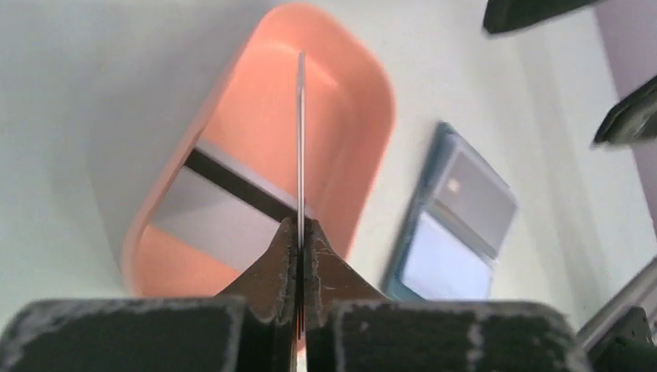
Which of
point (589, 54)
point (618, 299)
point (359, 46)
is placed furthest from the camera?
point (589, 54)

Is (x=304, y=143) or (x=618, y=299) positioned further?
(x=618, y=299)

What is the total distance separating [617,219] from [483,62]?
11.87 inches

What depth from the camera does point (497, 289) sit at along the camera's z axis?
0.357 m

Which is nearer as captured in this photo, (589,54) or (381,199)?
(381,199)

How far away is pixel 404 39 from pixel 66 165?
0.270 metres

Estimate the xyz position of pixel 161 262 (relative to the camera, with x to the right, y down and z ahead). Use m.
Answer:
(-0.083, 0.038, 0.192)

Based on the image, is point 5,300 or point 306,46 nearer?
point 5,300

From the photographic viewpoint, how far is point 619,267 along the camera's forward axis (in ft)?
1.677

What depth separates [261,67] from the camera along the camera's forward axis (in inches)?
9.62

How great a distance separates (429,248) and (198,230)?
0.174 meters

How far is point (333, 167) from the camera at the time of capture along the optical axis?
0.262m

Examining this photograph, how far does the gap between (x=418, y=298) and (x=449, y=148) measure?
0.120m

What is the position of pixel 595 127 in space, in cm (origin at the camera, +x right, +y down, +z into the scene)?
(35.4, -7.8, 53.8)

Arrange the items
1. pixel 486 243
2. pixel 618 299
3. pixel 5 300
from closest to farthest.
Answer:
pixel 5 300
pixel 486 243
pixel 618 299

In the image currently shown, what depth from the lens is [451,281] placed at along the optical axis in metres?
0.308

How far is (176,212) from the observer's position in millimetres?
200

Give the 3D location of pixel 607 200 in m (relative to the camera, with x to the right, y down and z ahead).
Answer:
(0.357, 0.019, 0.522)

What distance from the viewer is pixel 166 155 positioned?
0.675 ft

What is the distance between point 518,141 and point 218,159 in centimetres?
32.7

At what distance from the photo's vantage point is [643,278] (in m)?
0.545

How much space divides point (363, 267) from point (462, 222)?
0.098m

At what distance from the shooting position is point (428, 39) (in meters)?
0.354
